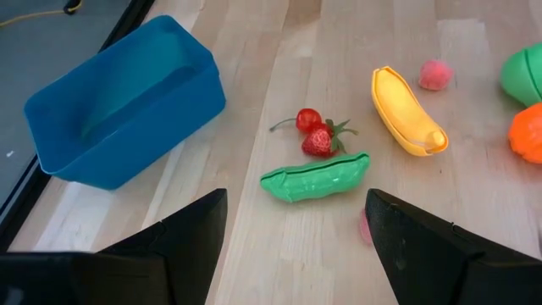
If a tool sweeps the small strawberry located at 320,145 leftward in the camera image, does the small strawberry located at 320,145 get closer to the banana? no
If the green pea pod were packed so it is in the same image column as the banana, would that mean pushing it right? yes
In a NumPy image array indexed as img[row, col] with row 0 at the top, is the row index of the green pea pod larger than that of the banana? yes
